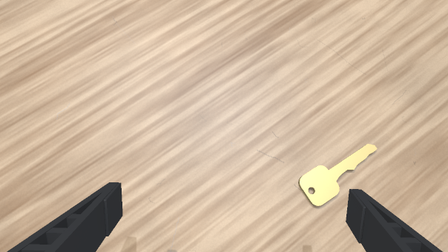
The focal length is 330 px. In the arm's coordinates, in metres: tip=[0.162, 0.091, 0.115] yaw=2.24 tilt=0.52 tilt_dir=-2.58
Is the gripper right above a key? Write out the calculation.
Key: at (329, 177)
Spot straight below the gripper: (227, 208)
Offset right in the image ≈ 0.057 m
Offset up in the image ≈ 0.019 m
Image right, in the arm's axes = (cos(yaw), sin(yaw)) = (cos(2.24), sin(2.24)) = (-0.620, 0.784)
Image up, in the arm's axes = (-sin(yaw), cos(yaw)) = (-0.784, -0.620)
Move = offset right × image right + offset up × image up = 0.057 × (-0.620, 0.784) + 0.019 × (-0.784, -0.620) = (-0.050, 0.033) m
Goal = tip + move = (0.162, 0.091) + (-0.050, 0.033) = (0.112, 0.124) m
Distance to move = √((-0.050)² + 0.033²) = 0.060 m
Lined up (within 0.02 m)? 0.060 ≥ 0.02, so no
